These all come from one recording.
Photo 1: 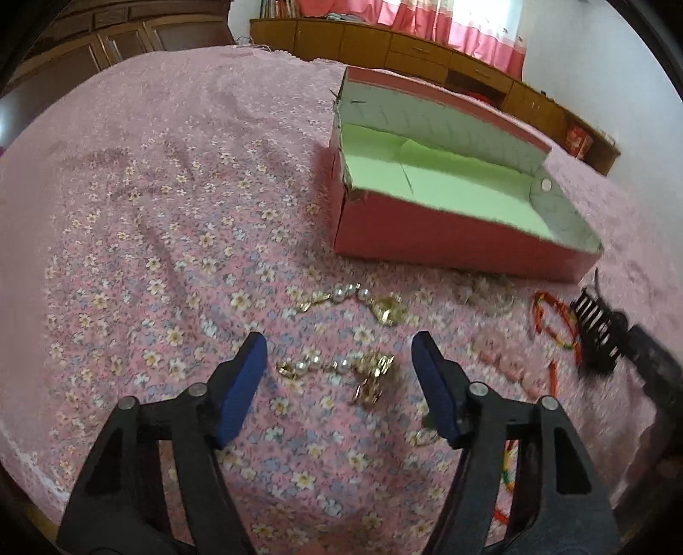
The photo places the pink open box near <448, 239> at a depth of 13.3 cm.
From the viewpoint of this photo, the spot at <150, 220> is 14.7 cm away.
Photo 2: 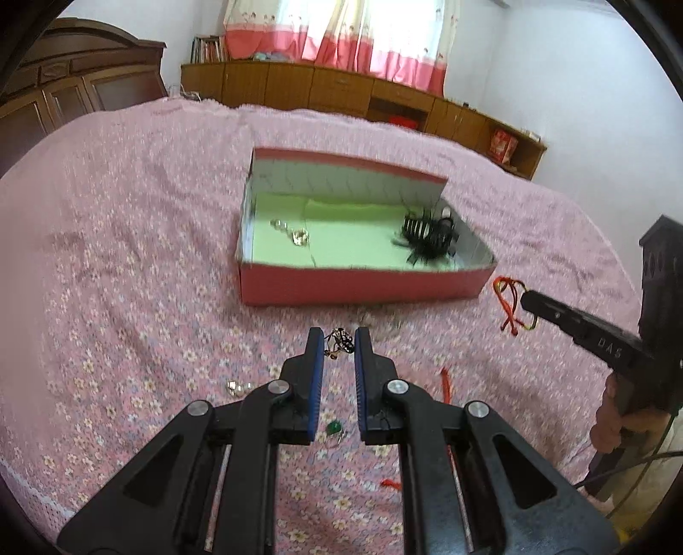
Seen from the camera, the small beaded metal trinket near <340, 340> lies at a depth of 12.2 cm.
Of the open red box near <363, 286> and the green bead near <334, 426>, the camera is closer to the green bead.
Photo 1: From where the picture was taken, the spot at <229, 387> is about 7.4 cm away.
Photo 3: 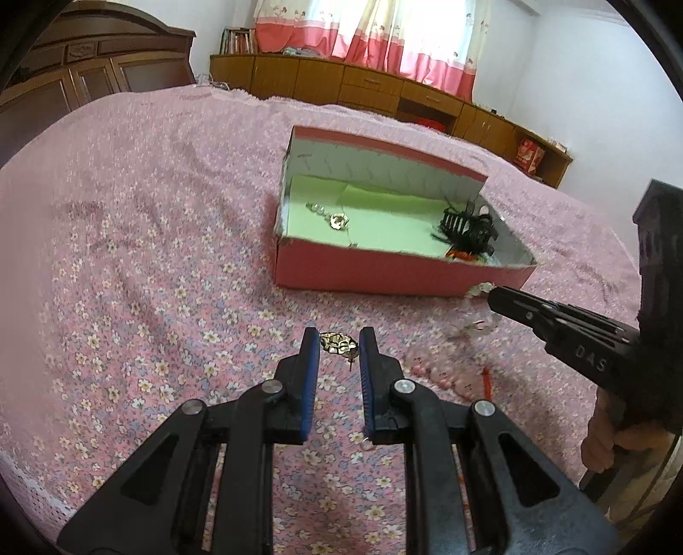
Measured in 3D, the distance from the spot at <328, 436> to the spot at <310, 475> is 2.8 cm.
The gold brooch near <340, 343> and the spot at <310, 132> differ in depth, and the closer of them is the gold brooch near <340, 343>.
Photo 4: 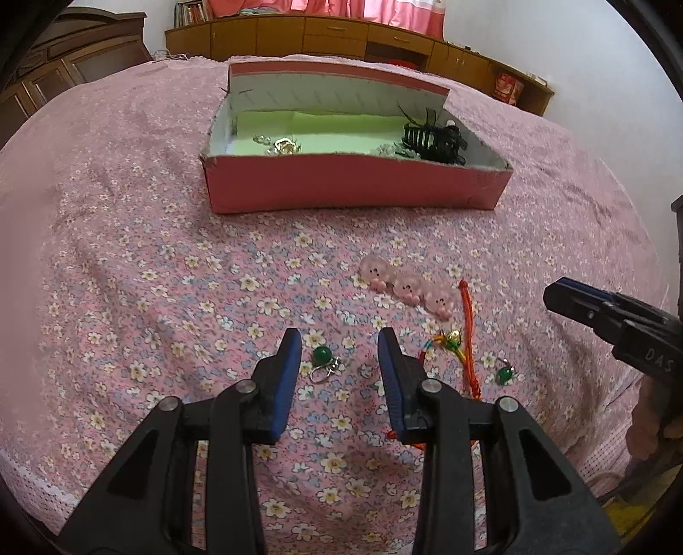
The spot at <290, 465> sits 9.4 cm from the camera.
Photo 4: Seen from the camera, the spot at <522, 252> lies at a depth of 20.4 cm.
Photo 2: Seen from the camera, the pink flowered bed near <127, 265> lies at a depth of 21.0 cm.
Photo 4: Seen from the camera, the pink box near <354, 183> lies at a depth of 17.6 cm.
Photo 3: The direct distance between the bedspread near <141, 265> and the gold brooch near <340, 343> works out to 18.3 cm.
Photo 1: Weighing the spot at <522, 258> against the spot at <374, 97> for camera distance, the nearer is the spot at <522, 258>.
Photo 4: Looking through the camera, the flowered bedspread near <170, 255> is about 14.9 cm away.
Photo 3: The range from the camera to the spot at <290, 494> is 10.0 cm.
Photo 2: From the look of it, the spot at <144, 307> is 18.4 cm from the camera.
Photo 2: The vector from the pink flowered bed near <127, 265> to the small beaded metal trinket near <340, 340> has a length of 24.1 cm.
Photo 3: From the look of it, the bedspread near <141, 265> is 18.0 cm from the camera.
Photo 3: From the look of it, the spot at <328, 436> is 13.2 cm from the camera.
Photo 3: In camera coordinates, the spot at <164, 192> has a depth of 25.5 cm.
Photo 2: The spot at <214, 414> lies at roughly 6.2 cm from the camera.
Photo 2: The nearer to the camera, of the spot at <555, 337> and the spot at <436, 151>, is the spot at <555, 337>.
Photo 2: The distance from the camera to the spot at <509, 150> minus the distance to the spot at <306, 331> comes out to 149.2 cm.
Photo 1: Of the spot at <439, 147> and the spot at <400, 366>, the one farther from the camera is the spot at <439, 147>.
